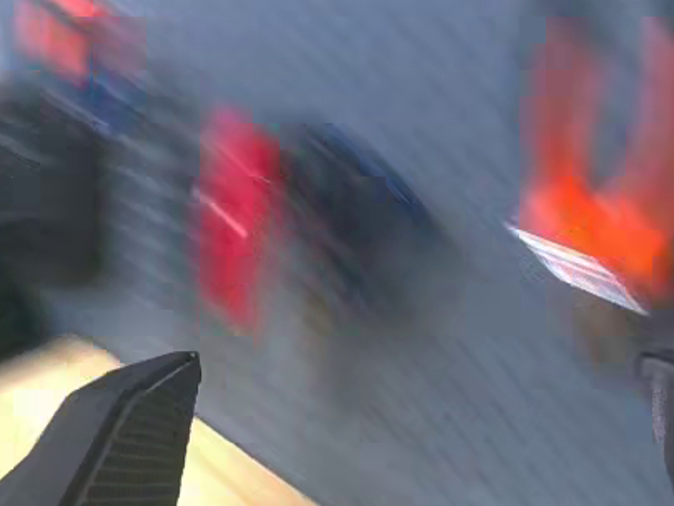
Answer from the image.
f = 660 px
### Pixel (305,505) is how far from the camera (mm)?
About 435 mm.

### Pixel (110,418) is how far from the camera (mm)?
About 72 mm.

### Pixel (137,436) is how far from the camera (mm)?
About 76 mm.

### Pixel (578,4) is how far from the camera (mm)?
About 224 mm.

### Pixel (343,475) is how far from the camera (mm)?
About 403 mm.

### Pixel (481,27) is how far from the camera (mm)?
About 250 mm.

